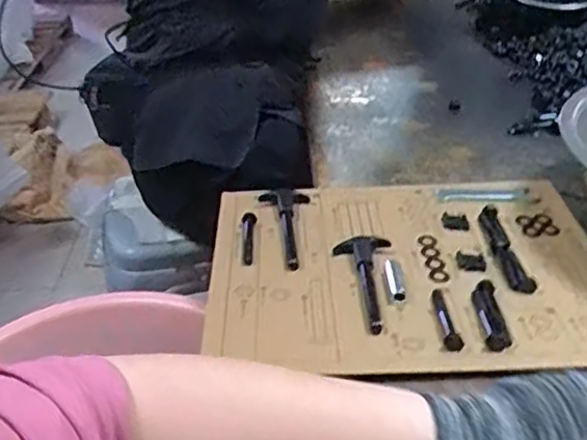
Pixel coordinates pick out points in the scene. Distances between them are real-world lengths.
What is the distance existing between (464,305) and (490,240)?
0.113 metres

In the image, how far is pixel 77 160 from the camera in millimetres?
2135

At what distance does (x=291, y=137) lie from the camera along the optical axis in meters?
1.051

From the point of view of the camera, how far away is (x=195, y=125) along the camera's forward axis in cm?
99.1

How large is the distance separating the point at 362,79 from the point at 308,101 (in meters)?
0.125

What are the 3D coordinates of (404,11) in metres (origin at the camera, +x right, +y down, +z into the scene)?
(0.260, -0.487, 1.557)

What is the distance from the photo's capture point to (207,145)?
0.995m

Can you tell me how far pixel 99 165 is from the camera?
216.0cm

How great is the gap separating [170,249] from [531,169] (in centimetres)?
60.8

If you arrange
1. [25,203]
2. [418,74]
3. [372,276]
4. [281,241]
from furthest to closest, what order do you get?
[25,203] > [418,74] > [281,241] > [372,276]

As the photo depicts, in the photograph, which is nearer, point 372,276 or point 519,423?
point 519,423

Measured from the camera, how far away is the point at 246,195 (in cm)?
76.8

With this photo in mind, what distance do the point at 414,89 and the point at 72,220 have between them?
128.3 cm

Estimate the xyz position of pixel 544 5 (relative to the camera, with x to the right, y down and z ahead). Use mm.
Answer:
(474, -405, 1258)

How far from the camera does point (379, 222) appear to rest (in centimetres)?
72.1

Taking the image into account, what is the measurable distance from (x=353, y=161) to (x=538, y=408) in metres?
0.569

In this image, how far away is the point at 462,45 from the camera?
127.6 cm

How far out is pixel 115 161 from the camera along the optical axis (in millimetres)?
2154

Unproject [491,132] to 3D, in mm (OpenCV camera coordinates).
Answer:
(279, -124, 938)

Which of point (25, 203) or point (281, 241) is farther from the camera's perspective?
point (25, 203)

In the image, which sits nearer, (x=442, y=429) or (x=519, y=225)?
(x=442, y=429)

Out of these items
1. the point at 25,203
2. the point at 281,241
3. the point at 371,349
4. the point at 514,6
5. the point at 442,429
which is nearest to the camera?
the point at 442,429

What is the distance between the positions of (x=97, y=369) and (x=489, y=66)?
3.330 feet
